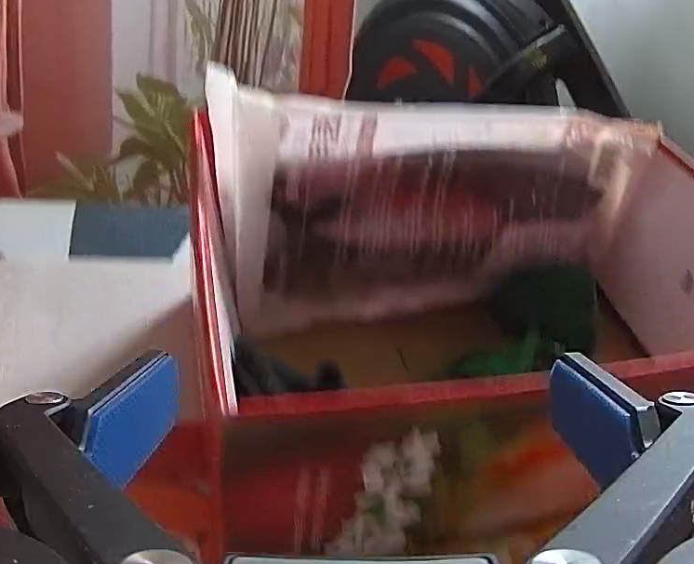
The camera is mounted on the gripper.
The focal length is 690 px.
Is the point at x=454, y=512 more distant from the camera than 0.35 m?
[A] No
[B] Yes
A
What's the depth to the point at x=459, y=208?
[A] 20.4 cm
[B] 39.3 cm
B
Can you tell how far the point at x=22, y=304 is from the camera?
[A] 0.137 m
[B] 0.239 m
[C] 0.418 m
C
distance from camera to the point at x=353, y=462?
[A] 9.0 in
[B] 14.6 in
A
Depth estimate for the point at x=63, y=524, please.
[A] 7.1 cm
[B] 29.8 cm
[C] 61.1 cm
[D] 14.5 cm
A
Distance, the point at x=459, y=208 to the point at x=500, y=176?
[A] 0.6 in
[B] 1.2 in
B
